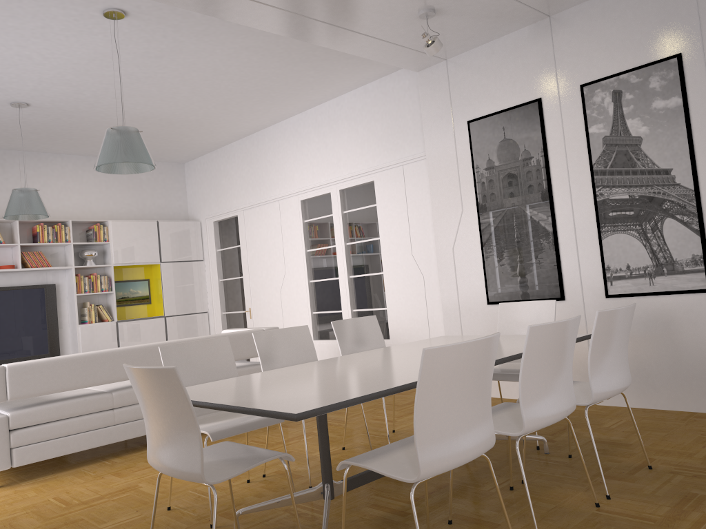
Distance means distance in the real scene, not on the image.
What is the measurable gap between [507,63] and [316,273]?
11.8 feet

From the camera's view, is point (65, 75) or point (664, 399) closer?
point (664, 399)

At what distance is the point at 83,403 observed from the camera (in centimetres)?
470

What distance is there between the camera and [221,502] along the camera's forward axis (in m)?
3.53

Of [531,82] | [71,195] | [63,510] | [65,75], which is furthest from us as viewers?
[71,195]

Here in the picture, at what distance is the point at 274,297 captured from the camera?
8.52 metres

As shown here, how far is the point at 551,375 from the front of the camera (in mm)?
2769

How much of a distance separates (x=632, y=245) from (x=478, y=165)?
5.31 feet

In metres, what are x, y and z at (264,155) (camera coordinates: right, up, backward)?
(-1.25, 1.36, -8.59)

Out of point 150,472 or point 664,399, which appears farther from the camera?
point 664,399

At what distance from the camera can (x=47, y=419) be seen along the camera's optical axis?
4.51 metres

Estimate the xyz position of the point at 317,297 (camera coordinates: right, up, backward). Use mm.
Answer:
(-460, -599, -7921)

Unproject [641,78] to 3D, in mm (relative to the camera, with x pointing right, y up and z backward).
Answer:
(2228, 1336, -4719)

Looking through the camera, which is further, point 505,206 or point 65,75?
point 65,75

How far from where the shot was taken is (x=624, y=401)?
490 centimetres

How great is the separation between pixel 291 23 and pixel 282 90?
2.14 meters

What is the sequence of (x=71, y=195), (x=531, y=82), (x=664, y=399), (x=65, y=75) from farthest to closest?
(x=71, y=195), (x=65, y=75), (x=531, y=82), (x=664, y=399)

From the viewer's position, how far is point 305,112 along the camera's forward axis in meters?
7.92

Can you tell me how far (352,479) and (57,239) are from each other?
6763 millimetres

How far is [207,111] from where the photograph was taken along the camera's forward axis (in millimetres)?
7535

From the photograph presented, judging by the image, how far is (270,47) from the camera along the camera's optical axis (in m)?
5.80

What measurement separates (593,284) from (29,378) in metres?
4.44

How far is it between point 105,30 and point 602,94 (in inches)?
163
